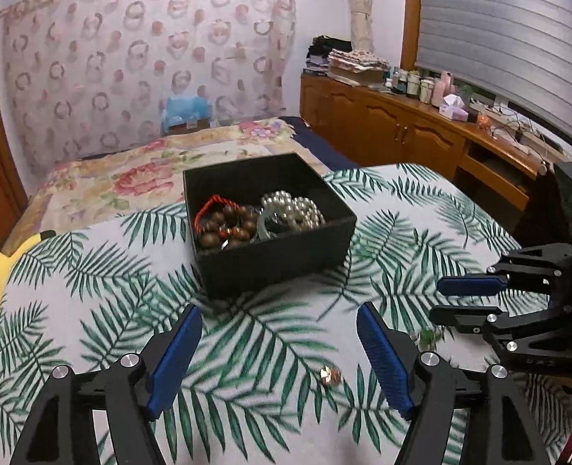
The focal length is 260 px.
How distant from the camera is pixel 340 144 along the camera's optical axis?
1826mm

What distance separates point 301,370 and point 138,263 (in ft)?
0.599

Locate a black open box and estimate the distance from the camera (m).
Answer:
(276, 256), 0.195 m

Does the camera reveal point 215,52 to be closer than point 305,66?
Yes

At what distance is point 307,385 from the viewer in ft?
0.511

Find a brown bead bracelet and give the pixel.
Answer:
(221, 229)

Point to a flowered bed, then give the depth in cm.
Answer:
(144, 176), 94.7 cm

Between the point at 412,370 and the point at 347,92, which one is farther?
the point at 347,92

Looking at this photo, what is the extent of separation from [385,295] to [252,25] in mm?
2112

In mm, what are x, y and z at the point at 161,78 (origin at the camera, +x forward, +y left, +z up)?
(1521, 904, 1136)

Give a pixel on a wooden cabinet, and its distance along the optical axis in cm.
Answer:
(408, 137), 126.2 cm

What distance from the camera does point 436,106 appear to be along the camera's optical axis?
1.284 m

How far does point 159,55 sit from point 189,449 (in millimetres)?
2090

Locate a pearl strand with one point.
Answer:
[296, 209]

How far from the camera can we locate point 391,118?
4.354 ft

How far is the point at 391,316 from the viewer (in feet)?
0.655

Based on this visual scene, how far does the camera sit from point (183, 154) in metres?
1.092

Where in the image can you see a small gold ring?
(329, 374)

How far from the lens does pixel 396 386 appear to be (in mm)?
67

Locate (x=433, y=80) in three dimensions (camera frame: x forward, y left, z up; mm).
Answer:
(1298, -970, 998)

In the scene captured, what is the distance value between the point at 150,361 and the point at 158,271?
0.170 metres

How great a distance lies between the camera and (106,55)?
3.875 ft

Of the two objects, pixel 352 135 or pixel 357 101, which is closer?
pixel 357 101
